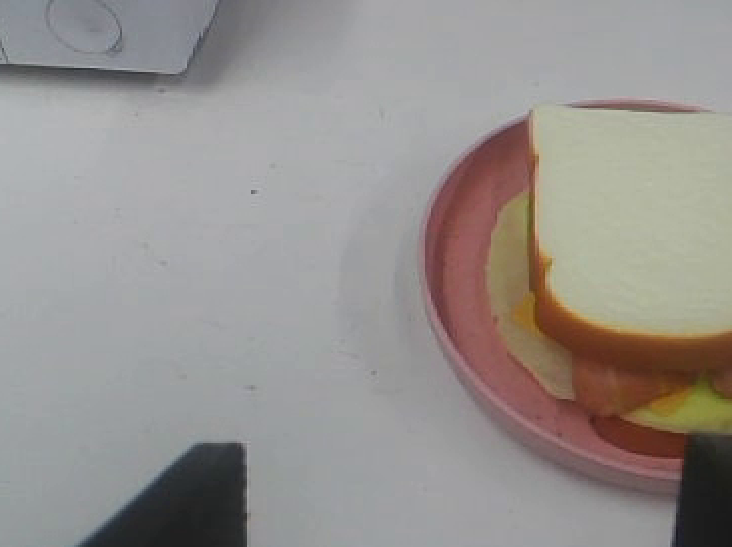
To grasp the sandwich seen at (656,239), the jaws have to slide right.
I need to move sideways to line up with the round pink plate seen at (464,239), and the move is 0.9 cm right.
